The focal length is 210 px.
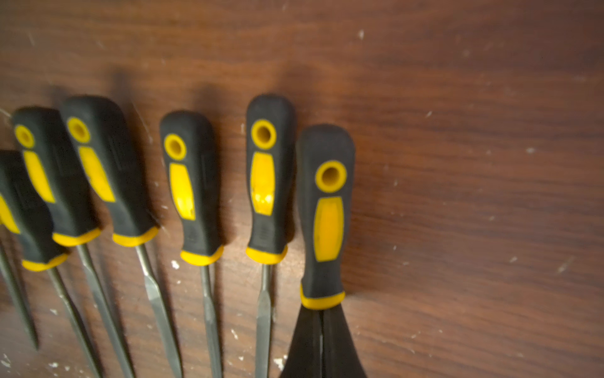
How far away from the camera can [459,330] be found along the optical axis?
0.095 metres

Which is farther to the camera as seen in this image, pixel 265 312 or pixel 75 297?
pixel 75 297

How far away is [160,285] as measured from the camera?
116 mm

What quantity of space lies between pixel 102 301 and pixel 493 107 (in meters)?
0.209

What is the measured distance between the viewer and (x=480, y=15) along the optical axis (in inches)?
2.56

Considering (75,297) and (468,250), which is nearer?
(468,250)

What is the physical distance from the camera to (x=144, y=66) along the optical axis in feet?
0.280

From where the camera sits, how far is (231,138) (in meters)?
0.087

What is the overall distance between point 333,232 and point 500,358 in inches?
4.04

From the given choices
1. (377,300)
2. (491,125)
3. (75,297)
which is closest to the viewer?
(491,125)

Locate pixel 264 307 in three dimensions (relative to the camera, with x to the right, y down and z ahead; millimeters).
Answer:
(-22, 55, 106)

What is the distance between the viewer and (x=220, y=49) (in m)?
0.079

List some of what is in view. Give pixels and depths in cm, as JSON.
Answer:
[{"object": "seventh file", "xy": [326, 213], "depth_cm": 6.4}]

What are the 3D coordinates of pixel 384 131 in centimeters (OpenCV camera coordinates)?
(2.8, -2.0, 7.8)

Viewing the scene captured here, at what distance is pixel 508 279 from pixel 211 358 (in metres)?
0.153

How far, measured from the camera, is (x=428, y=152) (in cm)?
7.7

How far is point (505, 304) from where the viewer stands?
0.290ft

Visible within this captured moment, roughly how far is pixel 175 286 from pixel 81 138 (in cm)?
7.7
